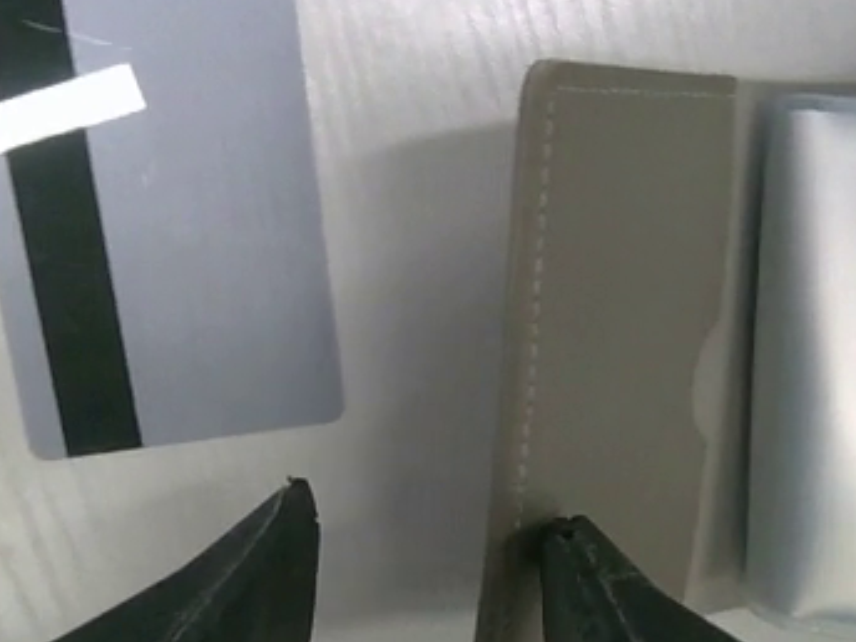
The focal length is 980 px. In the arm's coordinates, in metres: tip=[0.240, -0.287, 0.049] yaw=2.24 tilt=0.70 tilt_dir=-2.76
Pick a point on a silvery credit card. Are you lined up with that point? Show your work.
Silvery credit card: at (120, 43)
Spot straight below the gripper: (391, 480)
Gap right in the picture ≈ -0.042 m
Gap up in the picture ≈ 0.076 m
Picture right, in the arm's axes = (cos(yaw), sin(yaw)) = (cos(2.24), sin(2.24)) = (-0.620, 0.784)
Picture up, in the arm's axes = (-sin(yaw), cos(yaw)) = (-0.784, -0.620)
Move = gap right × picture right + gap up × picture up = -0.042 × (-0.620, 0.784) + 0.076 × (-0.784, -0.620) = (-0.034, -0.080) m
Target = tip + move = (0.240, -0.287) + (-0.034, -0.080) = (0.206, -0.367) m
Length of the move = √((-0.034)² + (-0.080)²) = 0.087 m
Lined up (within 0.02 m)? 0.087 ≥ 0.02, so no
